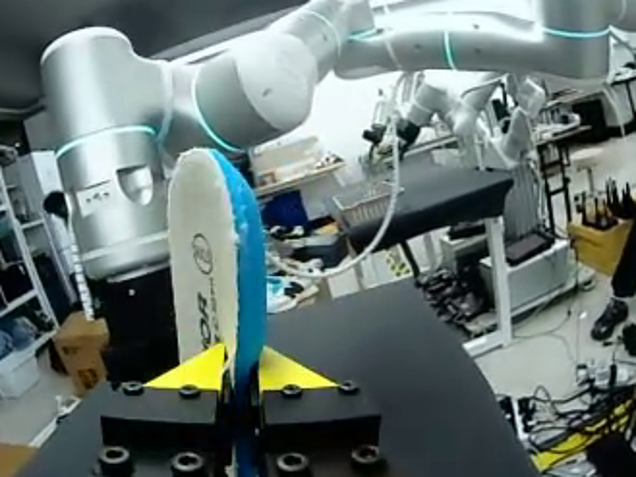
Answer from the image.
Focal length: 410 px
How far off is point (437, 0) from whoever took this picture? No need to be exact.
4.3 m.

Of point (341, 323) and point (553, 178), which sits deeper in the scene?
Point (553, 178).

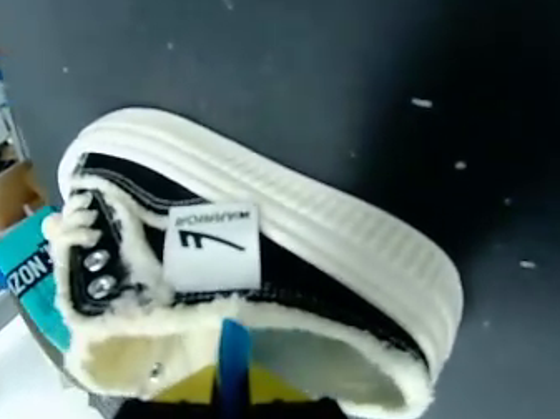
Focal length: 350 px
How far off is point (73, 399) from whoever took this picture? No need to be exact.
2.6 m.

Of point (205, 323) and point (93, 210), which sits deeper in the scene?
Point (93, 210).

